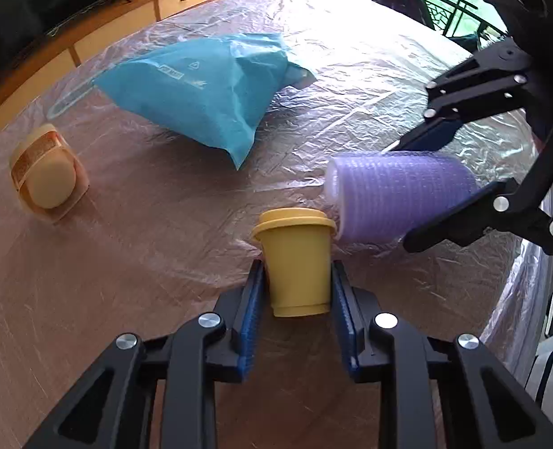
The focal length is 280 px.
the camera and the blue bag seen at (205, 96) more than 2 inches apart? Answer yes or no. yes
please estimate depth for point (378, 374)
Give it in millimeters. roughly 66 millimeters
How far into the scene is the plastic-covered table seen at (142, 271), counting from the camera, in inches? roughly 4.9 inches
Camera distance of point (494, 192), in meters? roughly 0.088 meters
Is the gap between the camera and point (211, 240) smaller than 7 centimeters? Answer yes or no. no
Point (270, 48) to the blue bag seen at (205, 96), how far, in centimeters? roughly 6.1 centimeters
